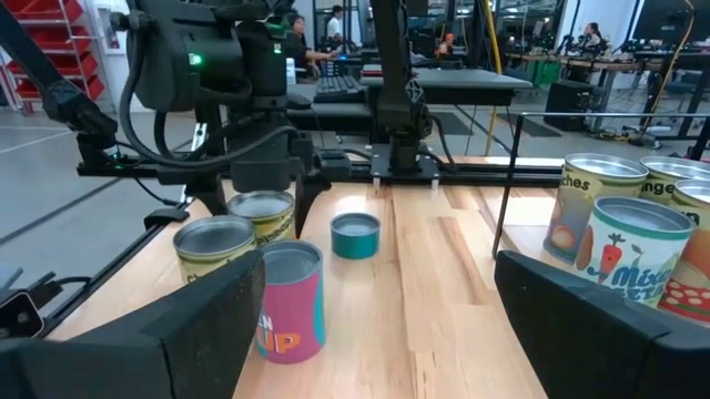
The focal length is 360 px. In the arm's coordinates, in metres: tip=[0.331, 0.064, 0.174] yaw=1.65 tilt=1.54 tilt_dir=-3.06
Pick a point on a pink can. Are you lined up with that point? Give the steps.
Pink can: pixel (292, 299)
Going straight down, the gripper lands: below the picture
Error right in the picture ≈ -0.054 m
Error up in the picture ≈ 0.132 m
Picture right, in the arm's axes = (cos(yaw), sin(yaw)) = (cos(1.65), sin(1.65)) = (-0.079, 0.997)
Picture up, in the arm's axes = (-sin(yaw), cos(yaw)) = (-0.997, -0.079)
Move = error right · picture right + error up · picture up = -0.054 · (-0.079, 0.997) + 0.132 · (-0.997, -0.079) = (-0.127, -0.064) m
New position = tip + move = (0.331, 0.064) + (-0.127, -0.064) = (0.204, 0.000) m
Length of the move = √((-0.127)² + (-0.064)²) = 0.142 m
Lined up (within 0.02 m)? 0.142 ≥ 0.02, so no
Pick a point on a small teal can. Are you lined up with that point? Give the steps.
Small teal can: pixel (355, 235)
Going straight down, the gripper lands: below the picture
Error right in the picture ≈ -0.004 m
Error up in the picture ≈ 0.294 m
Picture right, in the arm's axes = (cos(yaw), sin(yaw)) = (cos(1.65), sin(1.65)) = (-0.079, 0.997)
Picture up, in the arm's axes = (-sin(yaw), cos(yaw)) = (-0.997, -0.079)
Move = error right · picture right + error up · picture up = -0.004 · (-0.079, 0.997) + 0.294 · (-0.997, -0.079) = (-0.293, -0.027) m
New position = tip + move = (0.331, 0.064) + (-0.293, -0.027) = (0.038, 0.037) m
Length of the move = √((-0.293)² + (-0.027)²) = 0.294 m
Lined up (within 0.02 m)? 0.294 ≥ 0.02, so no
